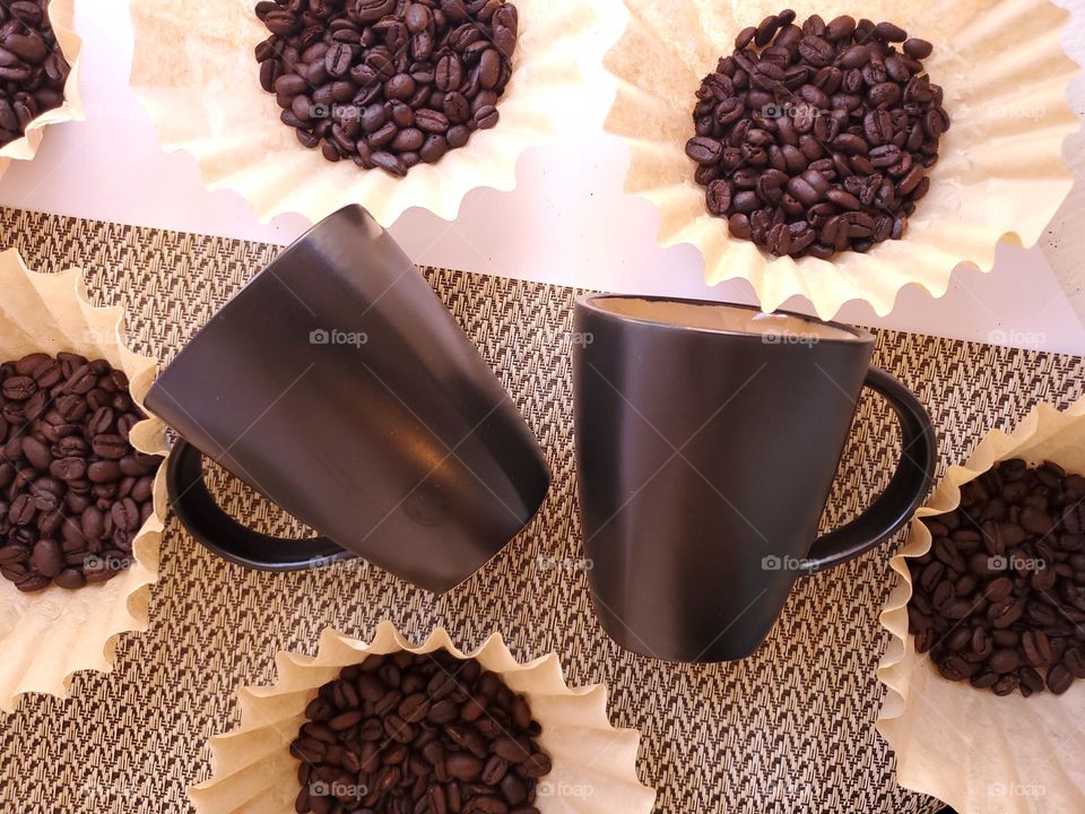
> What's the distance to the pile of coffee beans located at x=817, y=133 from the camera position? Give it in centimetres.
48.9 cm
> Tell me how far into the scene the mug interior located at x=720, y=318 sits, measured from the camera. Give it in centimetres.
48.7 cm
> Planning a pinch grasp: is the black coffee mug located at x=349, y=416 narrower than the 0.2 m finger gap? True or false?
True
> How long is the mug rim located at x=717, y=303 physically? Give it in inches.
3.5 in
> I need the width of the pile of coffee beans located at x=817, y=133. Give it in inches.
3.3 in
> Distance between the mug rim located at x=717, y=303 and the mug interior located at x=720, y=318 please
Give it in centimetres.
1.9 cm
